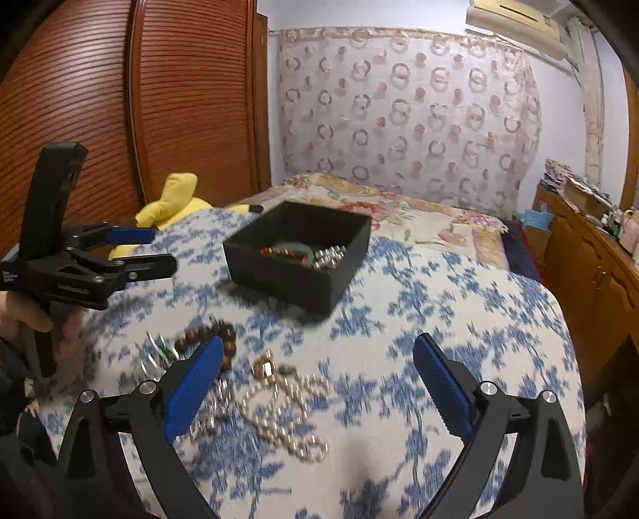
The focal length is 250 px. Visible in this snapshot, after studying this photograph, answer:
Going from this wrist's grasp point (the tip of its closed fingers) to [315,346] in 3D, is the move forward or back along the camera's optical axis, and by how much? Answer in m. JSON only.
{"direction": "forward", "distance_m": 0.082}

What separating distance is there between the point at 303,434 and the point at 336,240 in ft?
0.79

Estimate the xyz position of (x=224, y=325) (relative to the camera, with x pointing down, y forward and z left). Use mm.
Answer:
(52, 211, 86)

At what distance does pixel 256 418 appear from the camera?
15.3cm

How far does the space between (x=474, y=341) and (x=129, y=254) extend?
0.52 m

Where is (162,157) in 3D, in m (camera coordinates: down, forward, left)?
(-0.443, 0.761, 0.620)

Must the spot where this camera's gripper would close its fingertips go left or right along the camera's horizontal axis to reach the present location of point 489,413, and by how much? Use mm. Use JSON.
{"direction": "right", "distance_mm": 50}

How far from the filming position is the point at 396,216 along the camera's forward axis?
1121 millimetres

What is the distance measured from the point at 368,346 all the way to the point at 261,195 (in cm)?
119.1

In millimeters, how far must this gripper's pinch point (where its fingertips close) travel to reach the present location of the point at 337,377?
76

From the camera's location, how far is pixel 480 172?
5.137ft

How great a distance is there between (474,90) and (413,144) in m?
0.75

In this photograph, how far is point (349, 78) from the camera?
159.2cm

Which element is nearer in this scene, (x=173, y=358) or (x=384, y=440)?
(x=384, y=440)

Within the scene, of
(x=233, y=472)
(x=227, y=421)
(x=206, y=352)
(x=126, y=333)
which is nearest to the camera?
(x=206, y=352)

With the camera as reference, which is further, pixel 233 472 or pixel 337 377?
pixel 337 377

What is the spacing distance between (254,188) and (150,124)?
795 millimetres

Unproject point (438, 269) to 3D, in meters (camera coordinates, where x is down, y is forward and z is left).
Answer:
(0.001, 0.296, -0.158)

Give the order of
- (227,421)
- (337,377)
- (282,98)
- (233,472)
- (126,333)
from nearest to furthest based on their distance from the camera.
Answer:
(233,472)
(227,421)
(337,377)
(126,333)
(282,98)

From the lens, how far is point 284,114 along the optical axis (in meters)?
1.98

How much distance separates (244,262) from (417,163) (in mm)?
1987

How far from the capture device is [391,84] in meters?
1.50

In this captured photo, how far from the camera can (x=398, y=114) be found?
1628 mm

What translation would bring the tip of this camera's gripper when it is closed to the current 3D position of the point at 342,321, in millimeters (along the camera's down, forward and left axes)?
(14, 105, -22)

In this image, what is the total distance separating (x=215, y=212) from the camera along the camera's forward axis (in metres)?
0.47

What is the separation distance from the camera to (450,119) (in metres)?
1.47
